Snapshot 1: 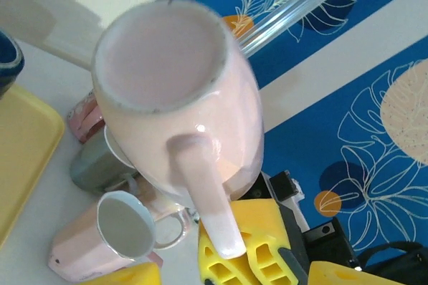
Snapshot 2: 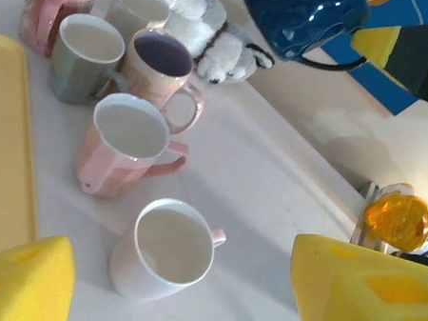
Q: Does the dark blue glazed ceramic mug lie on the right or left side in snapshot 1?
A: left
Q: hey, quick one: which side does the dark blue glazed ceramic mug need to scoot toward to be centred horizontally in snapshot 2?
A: left
